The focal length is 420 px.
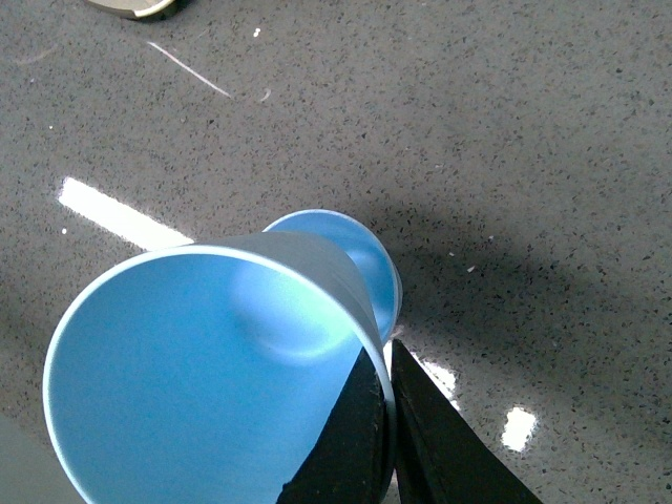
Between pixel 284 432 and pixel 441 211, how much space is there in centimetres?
16.6

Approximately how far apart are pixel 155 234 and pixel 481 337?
24.1cm

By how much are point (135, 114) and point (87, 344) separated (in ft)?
0.946

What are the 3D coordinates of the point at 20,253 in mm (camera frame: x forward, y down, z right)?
(356, -3, -271)

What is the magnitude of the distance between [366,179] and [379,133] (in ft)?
0.101

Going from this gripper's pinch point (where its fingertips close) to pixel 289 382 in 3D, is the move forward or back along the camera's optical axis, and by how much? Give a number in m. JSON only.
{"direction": "forward", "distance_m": 0.066}

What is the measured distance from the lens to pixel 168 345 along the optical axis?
0.133 m

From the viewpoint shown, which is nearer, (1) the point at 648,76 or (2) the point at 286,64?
(1) the point at 648,76

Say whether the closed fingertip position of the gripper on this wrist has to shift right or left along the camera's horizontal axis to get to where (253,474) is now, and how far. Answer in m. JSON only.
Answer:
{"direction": "left", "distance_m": 0.032}

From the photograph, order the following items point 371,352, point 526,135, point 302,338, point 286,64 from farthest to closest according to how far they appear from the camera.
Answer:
point 286,64 → point 526,135 → point 302,338 → point 371,352

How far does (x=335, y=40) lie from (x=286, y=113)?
6.1 cm

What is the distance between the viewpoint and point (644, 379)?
21.8cm

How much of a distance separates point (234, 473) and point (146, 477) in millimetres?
26

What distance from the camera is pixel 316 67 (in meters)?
0.290

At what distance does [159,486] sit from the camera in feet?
0.342

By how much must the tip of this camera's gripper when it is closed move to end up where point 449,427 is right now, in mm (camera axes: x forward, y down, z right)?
(-30, 6, 11)

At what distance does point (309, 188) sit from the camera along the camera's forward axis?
28.3cm

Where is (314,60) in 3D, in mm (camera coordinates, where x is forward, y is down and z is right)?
(291, -138, -15)

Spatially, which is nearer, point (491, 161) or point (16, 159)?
point (491, 161)

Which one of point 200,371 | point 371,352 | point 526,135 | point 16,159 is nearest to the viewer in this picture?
point 371,352

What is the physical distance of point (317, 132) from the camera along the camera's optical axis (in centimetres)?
28.5

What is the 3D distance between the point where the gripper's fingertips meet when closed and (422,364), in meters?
0.163

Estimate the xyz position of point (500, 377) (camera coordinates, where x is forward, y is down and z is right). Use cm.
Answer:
(23.9, 6.9, 9.4)

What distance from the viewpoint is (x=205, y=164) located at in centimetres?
30.8

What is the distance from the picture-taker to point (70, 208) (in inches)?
13.48

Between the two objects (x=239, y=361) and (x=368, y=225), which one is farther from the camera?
(x=368, y=225)

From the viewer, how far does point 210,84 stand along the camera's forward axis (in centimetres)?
31.3
